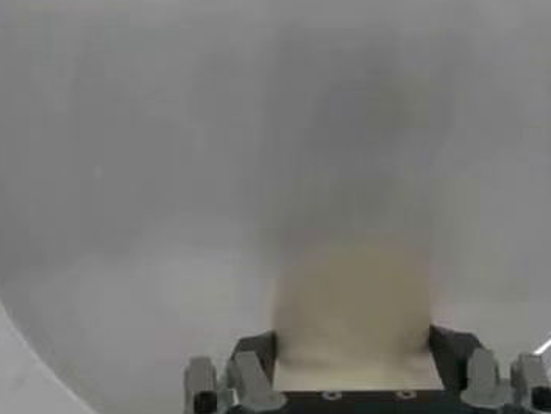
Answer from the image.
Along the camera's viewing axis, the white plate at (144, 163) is 23.1 cm out.
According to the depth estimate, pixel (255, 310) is 24.3 cm from the camera.
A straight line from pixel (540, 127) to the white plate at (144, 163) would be 19.4 cm long.
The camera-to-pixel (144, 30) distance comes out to 22.6 cm.
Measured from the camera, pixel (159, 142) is 23.2 cm away.
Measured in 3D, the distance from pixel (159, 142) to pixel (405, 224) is 12.1 cm.
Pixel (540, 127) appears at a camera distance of 25.1 cm.
